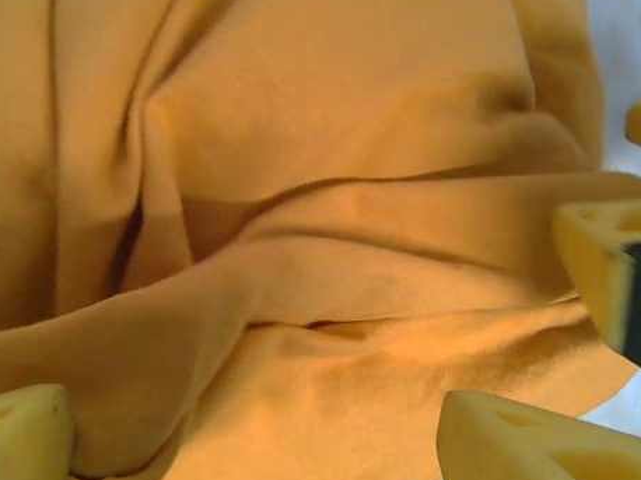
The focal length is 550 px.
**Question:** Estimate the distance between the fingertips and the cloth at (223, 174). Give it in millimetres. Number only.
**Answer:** 75

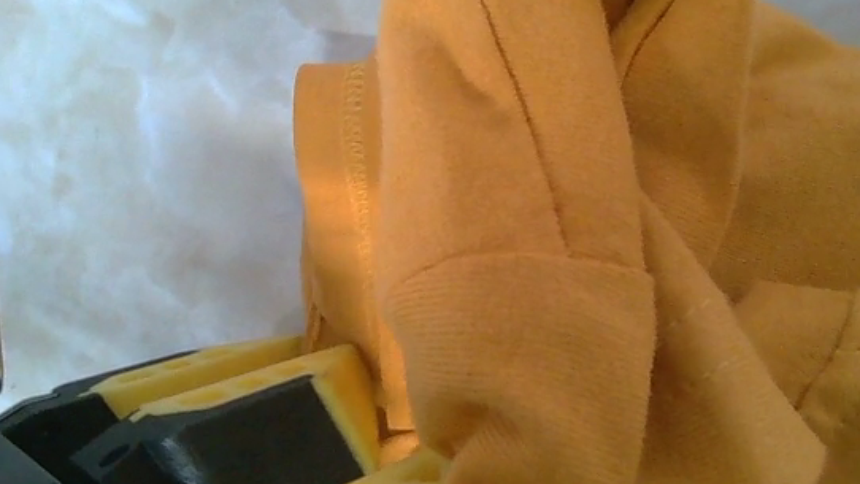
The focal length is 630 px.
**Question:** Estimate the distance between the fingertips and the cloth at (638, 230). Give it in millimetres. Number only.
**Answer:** 46

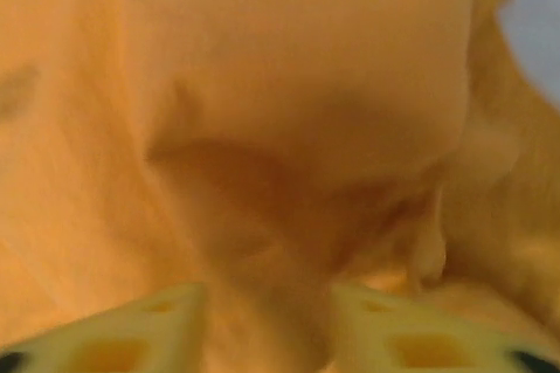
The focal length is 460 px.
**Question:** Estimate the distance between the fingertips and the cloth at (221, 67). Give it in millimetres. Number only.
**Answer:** 63

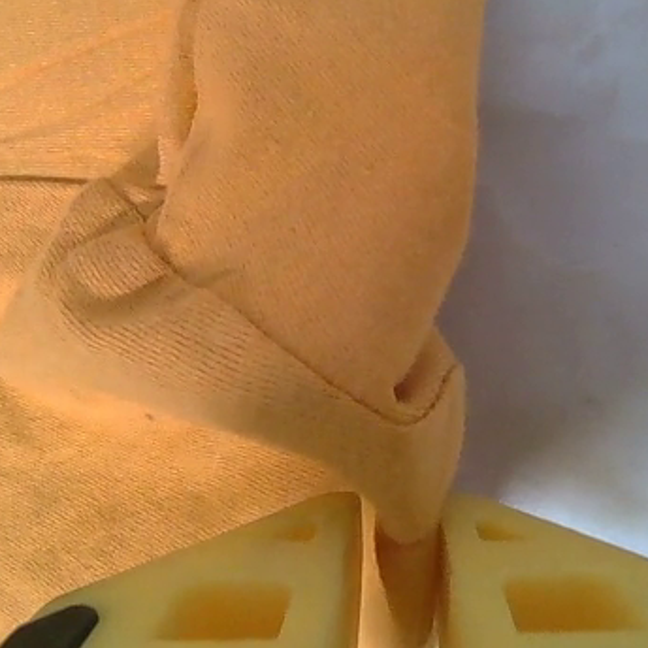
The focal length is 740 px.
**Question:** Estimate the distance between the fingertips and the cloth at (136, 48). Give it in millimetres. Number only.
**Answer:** 95

